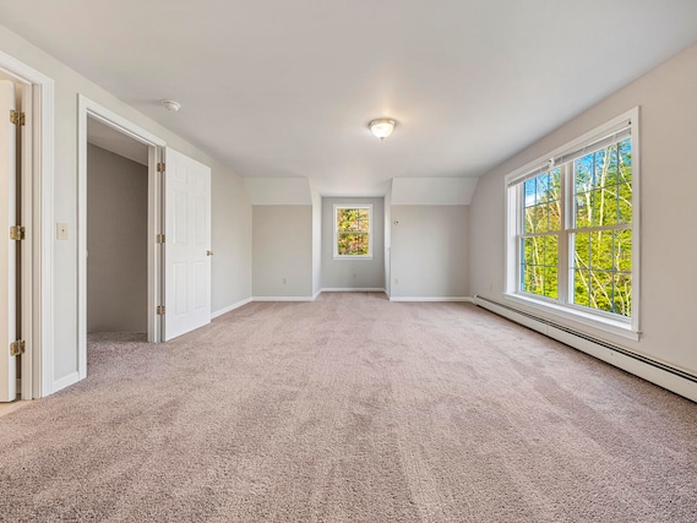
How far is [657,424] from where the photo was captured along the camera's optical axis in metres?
1.63

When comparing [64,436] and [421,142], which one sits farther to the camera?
[421,142]

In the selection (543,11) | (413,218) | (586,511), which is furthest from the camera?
(413,218)

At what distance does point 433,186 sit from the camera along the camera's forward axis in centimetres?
572

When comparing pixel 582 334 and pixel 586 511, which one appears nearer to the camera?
pixel 586 511

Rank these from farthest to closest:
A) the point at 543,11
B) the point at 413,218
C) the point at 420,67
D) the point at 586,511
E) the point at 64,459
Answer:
the point at 413,218
the point at 420,67
the point at 543,11
the point at 64,459
the point at 586,511

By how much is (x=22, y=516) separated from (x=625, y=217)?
389cm

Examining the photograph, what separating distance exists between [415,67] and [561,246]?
8.14 feet

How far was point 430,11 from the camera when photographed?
5.46ft

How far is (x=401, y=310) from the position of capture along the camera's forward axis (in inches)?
201

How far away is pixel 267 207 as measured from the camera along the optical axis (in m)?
6.23

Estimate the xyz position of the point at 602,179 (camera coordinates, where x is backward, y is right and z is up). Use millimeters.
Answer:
(-2836, 2292, 743)

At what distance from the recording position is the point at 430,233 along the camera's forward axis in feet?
20.0

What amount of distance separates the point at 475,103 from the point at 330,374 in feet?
8.34

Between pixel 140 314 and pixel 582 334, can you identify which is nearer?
pixel 582 334

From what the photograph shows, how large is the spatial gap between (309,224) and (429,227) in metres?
2.32

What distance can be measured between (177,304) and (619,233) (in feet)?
14.1

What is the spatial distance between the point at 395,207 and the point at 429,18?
441cm

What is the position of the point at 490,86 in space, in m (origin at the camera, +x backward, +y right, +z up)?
(-2.43, 1.10, 1.35)

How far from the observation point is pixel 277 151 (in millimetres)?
4157

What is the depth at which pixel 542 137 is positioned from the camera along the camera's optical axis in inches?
139

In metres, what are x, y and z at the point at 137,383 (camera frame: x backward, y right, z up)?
(-2.22, -1.44, -0.84)

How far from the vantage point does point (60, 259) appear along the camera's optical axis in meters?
2.19
